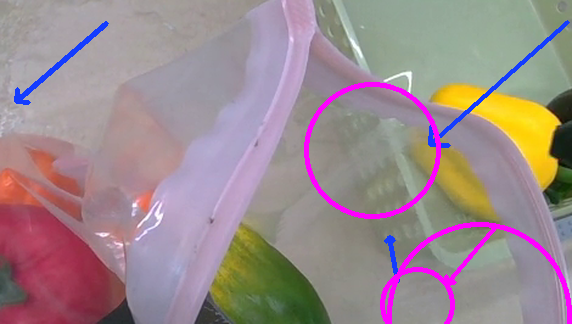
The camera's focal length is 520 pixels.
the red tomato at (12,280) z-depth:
19.3 centimeters
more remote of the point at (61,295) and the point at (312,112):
The point at (312,112)
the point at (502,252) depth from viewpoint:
30.0 centimeters
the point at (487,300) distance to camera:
38.1 centimeters
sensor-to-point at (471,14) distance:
43.4 centimeters
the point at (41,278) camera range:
19.7 centimeters
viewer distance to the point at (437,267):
37.8 centimeters
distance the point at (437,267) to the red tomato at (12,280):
28.2 centimeters
